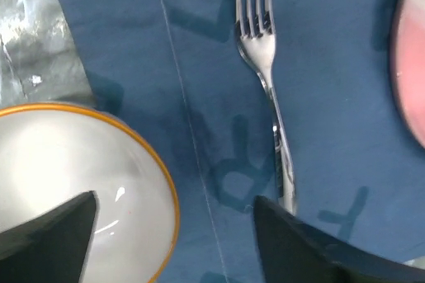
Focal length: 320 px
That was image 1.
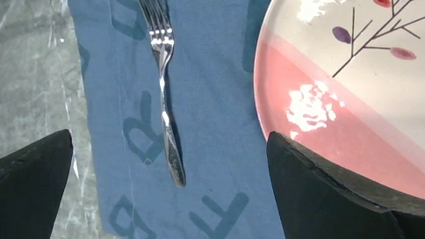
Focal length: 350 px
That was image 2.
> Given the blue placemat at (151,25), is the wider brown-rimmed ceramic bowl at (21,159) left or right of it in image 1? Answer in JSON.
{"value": "left"}
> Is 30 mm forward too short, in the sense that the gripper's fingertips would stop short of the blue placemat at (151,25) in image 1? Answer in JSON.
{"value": true}
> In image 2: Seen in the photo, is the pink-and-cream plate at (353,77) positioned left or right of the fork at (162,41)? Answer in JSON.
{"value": "right"}
